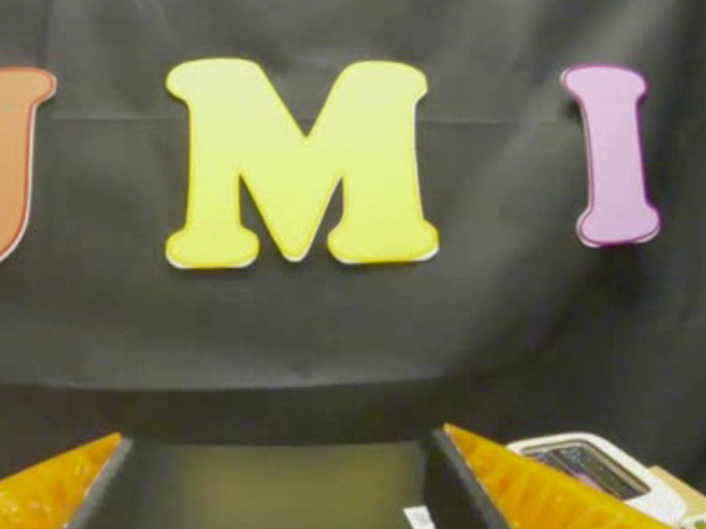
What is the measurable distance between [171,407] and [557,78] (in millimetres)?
731

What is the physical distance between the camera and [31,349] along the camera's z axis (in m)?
0.624

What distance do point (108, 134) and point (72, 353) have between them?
31.2 cm

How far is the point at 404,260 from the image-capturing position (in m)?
0.725

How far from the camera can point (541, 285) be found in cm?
75.0

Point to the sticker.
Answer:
(418, 519)

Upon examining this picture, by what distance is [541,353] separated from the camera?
0.772m

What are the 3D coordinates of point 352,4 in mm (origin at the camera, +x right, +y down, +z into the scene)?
(7, -413, 748)

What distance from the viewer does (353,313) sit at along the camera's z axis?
2.318 feet

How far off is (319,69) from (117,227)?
35.0cm

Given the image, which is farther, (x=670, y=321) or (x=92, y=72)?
(x=670, y=321)

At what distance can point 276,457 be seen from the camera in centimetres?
48.1

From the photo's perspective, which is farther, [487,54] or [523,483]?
[487,54]

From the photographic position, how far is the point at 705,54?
847mm

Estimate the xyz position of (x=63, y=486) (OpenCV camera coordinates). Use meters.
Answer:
(-0.061, 0.057, 0.109)

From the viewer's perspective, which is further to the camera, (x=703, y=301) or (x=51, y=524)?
(x=703, y=301)

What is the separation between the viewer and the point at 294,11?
730 mm

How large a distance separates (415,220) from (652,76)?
501 millimetres
